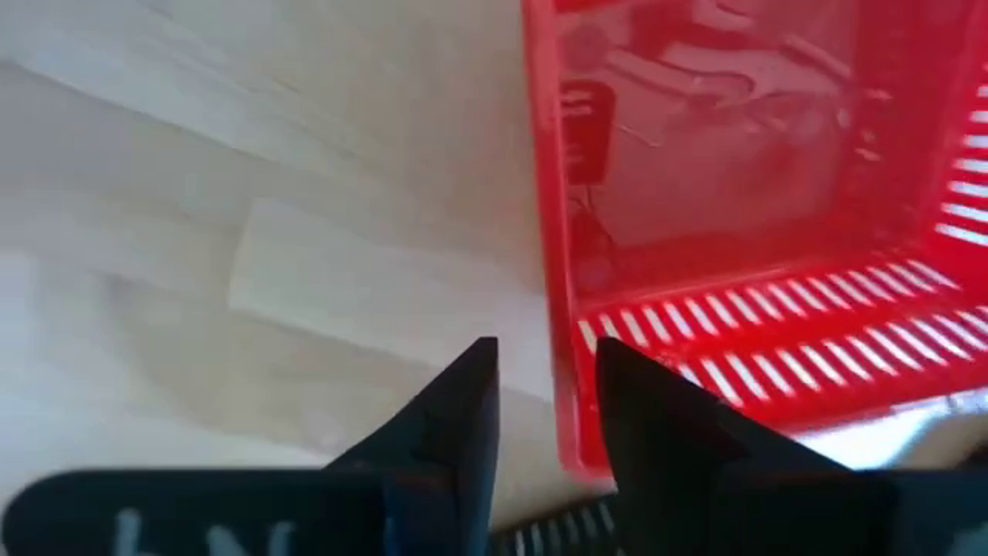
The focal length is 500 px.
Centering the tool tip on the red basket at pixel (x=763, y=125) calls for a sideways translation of 6.6 centimetres right.
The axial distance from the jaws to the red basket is 5.0 centimetres.
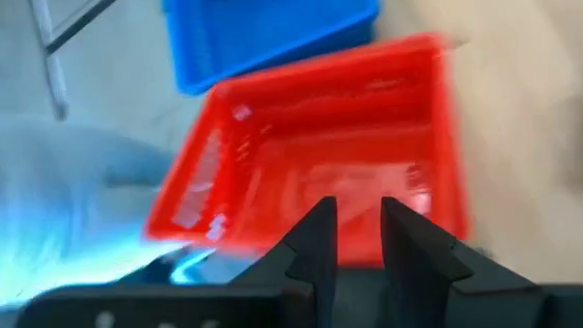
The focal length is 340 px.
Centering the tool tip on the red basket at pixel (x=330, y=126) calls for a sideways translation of 1.2 centimetres left.
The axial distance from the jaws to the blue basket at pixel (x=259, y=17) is 21.9 centimetres.
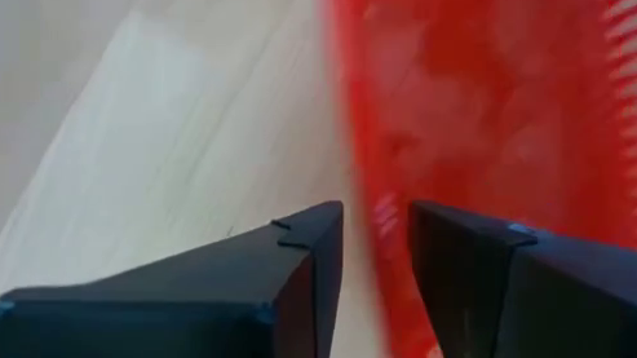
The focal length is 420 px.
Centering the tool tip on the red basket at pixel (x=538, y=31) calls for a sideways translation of 6.5 centimetres right.
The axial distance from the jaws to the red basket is 6.3 centimetres.
